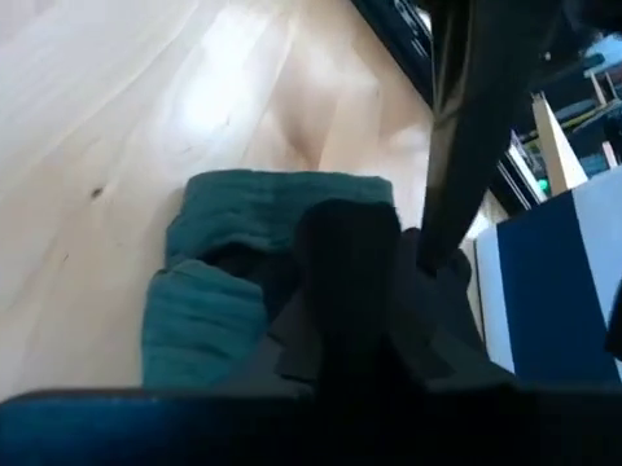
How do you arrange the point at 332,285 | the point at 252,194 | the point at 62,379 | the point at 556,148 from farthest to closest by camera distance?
the point at 556,148, the point at 252,194, the point at 62,379, the point at 332,285

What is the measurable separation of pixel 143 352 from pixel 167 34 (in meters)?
0.142

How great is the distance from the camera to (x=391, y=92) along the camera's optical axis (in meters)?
0.364

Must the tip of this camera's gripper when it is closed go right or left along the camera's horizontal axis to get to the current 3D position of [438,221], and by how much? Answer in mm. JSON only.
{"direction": "right", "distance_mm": 24}

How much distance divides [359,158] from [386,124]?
0.219 ft

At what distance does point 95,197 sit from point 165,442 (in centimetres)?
12.4

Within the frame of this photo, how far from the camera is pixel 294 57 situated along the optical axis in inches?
10.31

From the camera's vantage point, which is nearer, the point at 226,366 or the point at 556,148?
the point at 226,366

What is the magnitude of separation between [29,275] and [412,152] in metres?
0.302

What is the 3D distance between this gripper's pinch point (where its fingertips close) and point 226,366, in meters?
0.042

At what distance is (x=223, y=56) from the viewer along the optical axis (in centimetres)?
21.1

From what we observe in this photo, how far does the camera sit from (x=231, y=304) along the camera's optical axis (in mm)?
131

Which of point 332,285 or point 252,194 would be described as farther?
point 252,194

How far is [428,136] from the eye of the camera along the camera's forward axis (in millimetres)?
392

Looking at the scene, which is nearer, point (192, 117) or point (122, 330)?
point (122, 330)

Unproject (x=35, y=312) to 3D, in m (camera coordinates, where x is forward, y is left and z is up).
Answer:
(0.115, 0.079, -0.023)

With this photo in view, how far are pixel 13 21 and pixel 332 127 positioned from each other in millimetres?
177

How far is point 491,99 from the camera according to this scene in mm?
88

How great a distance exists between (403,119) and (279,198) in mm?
248

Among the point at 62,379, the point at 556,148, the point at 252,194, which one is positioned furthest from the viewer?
the point at 556,148

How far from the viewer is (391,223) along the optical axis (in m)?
0.092

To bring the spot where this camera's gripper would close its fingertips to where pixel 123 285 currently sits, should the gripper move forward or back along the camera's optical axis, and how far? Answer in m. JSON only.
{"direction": "forward", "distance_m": 0.027}

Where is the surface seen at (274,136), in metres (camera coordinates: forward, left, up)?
(0.222, 0.020, 0.051)

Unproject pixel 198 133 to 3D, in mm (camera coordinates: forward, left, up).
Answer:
(183, 50, 44)

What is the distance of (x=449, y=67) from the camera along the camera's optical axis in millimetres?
105

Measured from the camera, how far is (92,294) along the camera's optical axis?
12.8 centimetres

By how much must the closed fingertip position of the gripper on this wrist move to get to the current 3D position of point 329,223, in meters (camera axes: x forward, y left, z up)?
(-0.020, 0.001, 0.021)
